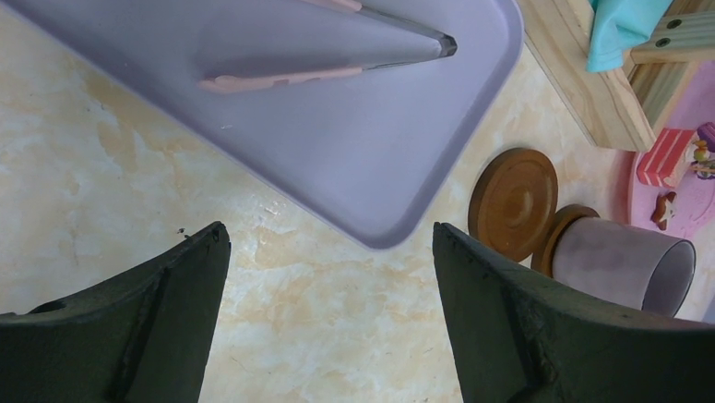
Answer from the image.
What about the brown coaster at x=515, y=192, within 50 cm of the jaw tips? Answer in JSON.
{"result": true}
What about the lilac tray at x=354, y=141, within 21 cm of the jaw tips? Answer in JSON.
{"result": true}
